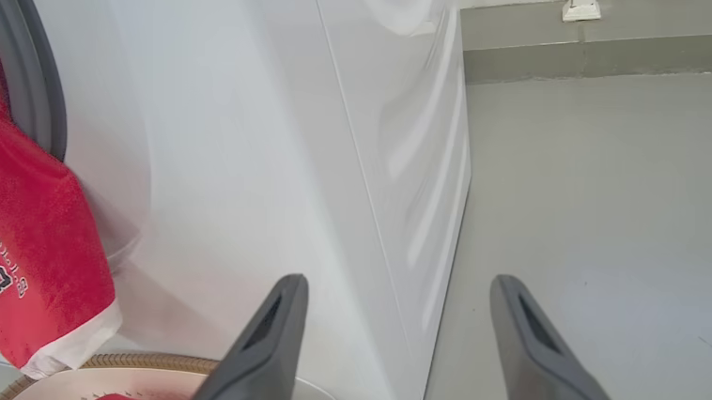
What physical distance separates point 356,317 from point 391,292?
6.2 centimetres

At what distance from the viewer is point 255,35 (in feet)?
0.649

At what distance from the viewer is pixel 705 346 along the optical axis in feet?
1.536

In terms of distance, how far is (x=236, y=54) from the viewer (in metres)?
0.206

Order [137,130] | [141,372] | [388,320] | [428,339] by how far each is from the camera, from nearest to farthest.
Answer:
[137,130]
[388,320]
[141,372]
[428,339]

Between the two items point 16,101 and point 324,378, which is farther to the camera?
point 324,378

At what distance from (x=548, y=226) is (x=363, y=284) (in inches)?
18.07

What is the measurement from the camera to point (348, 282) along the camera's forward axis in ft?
0.945

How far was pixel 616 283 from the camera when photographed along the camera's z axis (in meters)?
0.561

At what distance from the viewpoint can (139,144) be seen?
10.98 inches

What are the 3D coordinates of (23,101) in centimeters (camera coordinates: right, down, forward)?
(-20.0, -5.8, 29.1)

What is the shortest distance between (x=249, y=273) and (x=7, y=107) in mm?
182

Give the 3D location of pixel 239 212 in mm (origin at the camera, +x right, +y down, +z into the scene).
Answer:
(-67, 8, 271)

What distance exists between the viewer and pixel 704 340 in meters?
0.474

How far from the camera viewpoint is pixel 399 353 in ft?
1.277

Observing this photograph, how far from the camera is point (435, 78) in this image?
489mm

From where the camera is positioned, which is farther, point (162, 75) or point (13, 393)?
point (13, 393)

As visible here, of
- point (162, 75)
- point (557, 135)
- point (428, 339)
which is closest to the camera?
point (162, 75)

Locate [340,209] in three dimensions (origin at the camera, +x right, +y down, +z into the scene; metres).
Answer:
(-0.009, 0.006, 0.269)

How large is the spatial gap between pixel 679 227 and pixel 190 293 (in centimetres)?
63.2

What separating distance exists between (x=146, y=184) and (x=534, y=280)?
48.9 centimetres

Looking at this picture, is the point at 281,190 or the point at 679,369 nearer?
the point at 281,190

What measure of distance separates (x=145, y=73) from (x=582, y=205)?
64.2cm
